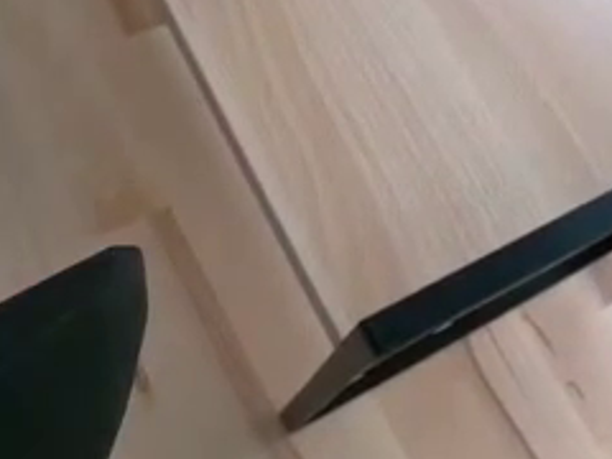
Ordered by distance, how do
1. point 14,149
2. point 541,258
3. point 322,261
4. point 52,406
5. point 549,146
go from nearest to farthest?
point 52,406 < point 541,258 < point 322,261 < point 549,146 < point 14,149

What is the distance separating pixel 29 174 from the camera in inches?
16.16

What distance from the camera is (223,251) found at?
1.359 ft

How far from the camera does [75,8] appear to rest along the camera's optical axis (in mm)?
444

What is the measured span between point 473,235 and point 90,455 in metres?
0.20

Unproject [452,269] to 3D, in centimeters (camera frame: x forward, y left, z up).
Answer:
(27.0, -4.8, -1.2)

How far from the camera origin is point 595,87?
0.30 meters

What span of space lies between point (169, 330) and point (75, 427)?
0.31 m

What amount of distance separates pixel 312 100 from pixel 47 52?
0.682ft

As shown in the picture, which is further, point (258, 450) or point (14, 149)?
point (14, 149)

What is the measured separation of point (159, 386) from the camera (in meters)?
0.39

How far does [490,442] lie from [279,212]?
20.0cm

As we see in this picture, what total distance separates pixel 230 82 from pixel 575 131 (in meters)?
0.13

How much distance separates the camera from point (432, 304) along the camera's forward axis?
0.759ft

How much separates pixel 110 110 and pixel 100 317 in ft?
1.15

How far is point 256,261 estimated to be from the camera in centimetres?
41.5

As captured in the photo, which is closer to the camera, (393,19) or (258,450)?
(393,19)

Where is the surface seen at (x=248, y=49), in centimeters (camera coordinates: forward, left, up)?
(28.6, 2.0, 6.3)

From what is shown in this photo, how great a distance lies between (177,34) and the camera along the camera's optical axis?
29.0 centimetres

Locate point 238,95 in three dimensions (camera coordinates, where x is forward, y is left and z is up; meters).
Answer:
(0.279, 0.022, 0.045)

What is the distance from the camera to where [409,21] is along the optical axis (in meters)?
0.30

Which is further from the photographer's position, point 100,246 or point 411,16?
point 100,246

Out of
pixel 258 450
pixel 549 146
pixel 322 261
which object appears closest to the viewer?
pixel 322 261
